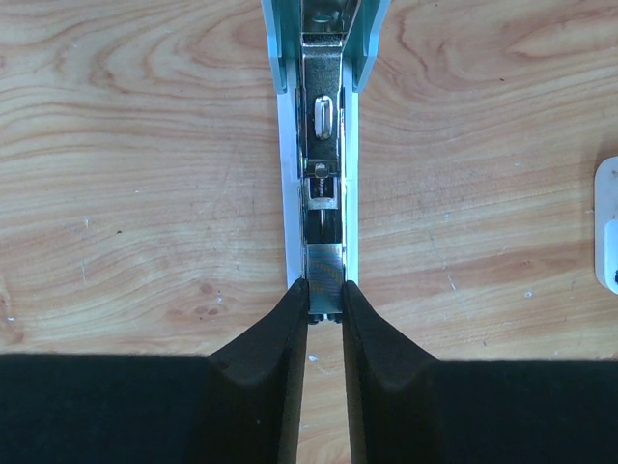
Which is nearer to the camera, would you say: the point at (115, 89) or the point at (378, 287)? point at (115, 89)
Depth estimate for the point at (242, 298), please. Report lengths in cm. 18.6
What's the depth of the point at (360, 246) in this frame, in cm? 18.0
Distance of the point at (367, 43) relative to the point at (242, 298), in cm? 11.7
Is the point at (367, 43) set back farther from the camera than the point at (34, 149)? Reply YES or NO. NO
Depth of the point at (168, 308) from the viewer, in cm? 18.7
